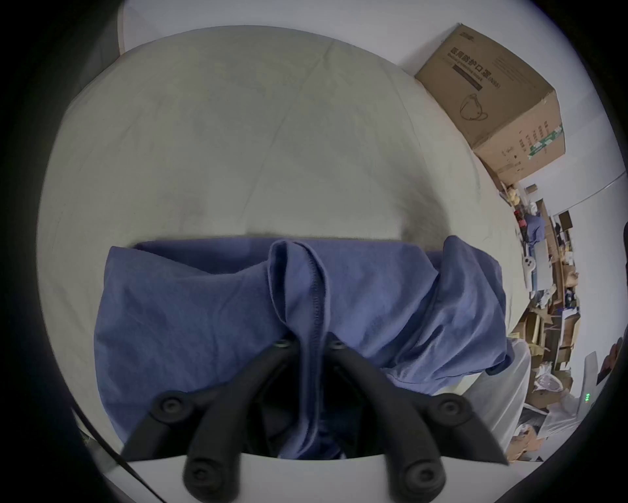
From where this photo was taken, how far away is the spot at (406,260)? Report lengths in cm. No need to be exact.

Around 16 cm

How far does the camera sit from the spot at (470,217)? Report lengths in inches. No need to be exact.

Around 11 in

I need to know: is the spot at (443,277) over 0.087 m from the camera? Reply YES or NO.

YES

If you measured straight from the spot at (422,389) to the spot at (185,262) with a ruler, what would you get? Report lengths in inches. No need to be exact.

Around 10 in

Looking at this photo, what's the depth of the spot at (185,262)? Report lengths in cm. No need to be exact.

Around 12 cm

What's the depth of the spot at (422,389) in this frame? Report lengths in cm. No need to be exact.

Around 14 cm

